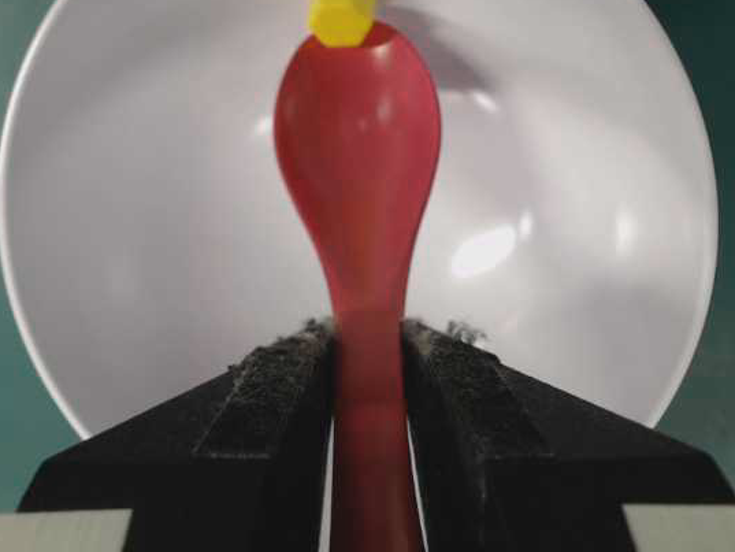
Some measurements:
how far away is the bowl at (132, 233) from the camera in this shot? The distance between the lens and the bowl at (132, 233) is 213 millimeters.
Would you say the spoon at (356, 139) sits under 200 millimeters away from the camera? yes
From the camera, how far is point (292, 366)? Point (292, 366) is at a depth of 122 millimeters.
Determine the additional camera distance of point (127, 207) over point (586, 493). The distance from the camera to point (127, 207) minus the distance to point (586, 493) comes out to 134 millimeters.
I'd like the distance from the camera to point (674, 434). In this image, the depth of point (674, 434) is roughly 241 millimeters.
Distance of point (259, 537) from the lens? Point (259, 537) lies at roughly 80 millimeters from the camera.
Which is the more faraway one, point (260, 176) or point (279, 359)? Measured from the camera, the farther of point (260, 176) and point (279, 359) is point (260, 176).
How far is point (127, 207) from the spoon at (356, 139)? distance from point (127, 207) to the spoon at (356, 139) is roughly 77 millimeters
